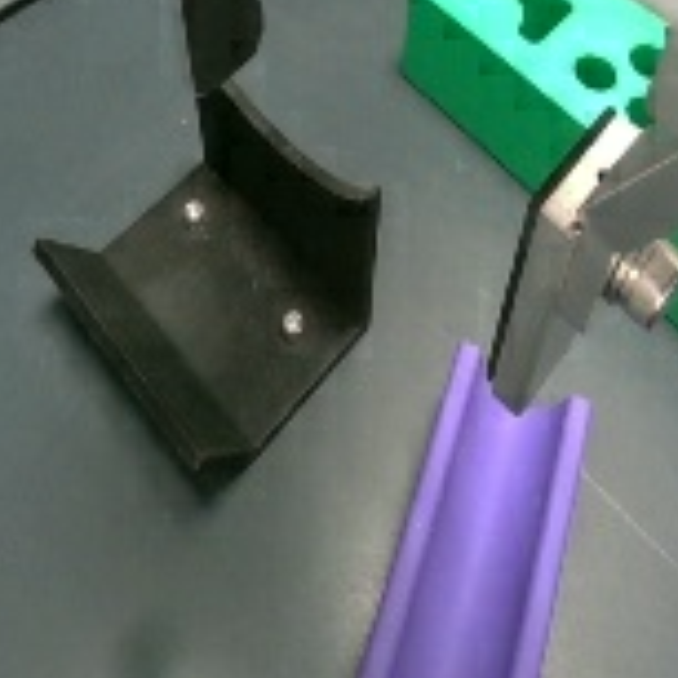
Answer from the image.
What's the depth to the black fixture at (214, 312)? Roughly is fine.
The black fixture at (214, 312) sits about 34cm away.

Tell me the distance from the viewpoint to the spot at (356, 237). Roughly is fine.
I'd estimate 30cm.

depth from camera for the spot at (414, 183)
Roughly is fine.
Approximately 39cm.

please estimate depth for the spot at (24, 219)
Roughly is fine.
About 37cm from the camera.

